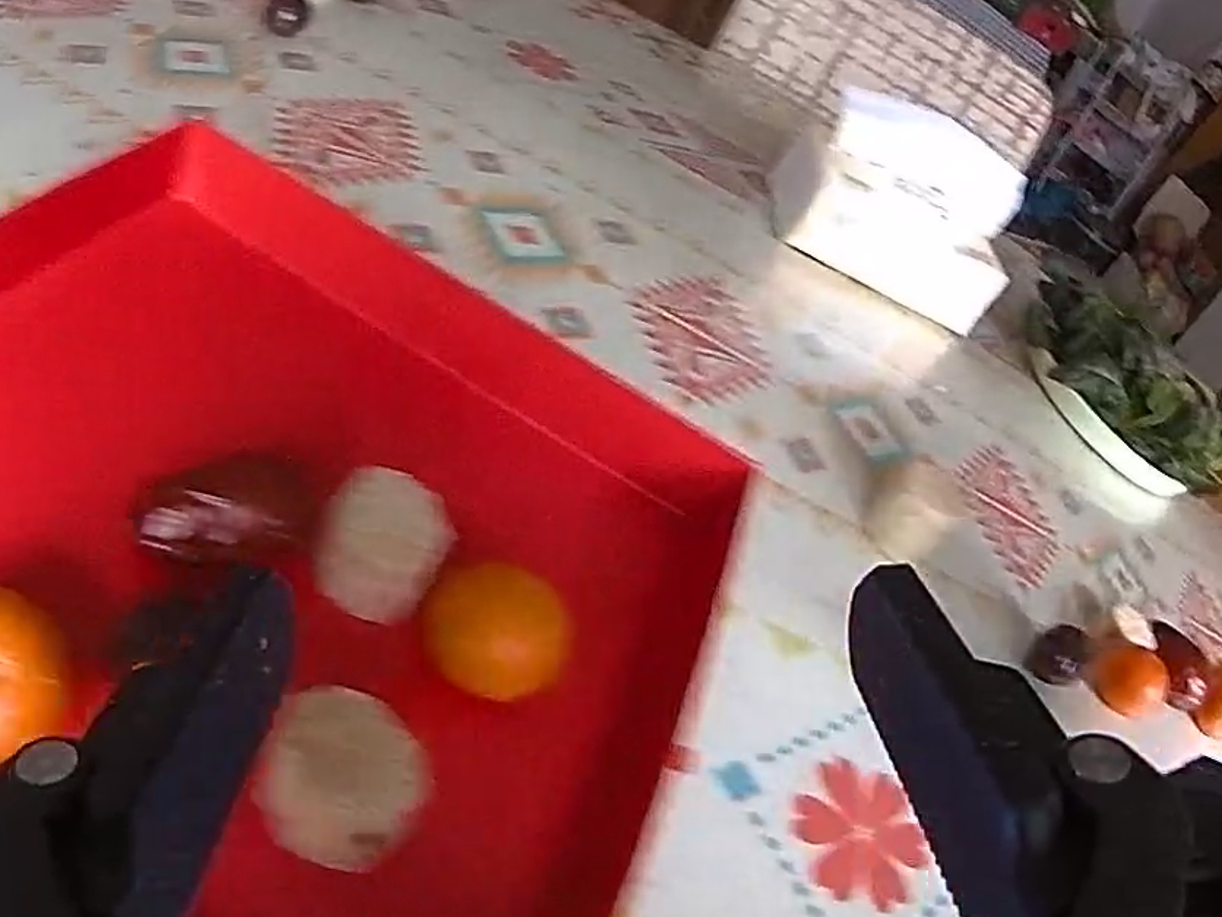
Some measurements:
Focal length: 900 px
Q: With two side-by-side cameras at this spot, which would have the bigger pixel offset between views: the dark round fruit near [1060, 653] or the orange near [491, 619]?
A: the orange
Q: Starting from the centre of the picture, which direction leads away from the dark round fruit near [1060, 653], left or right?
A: left
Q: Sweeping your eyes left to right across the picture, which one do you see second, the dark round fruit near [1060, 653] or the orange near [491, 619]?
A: the dark round fruit
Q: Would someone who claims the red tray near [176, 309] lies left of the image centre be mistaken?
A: no
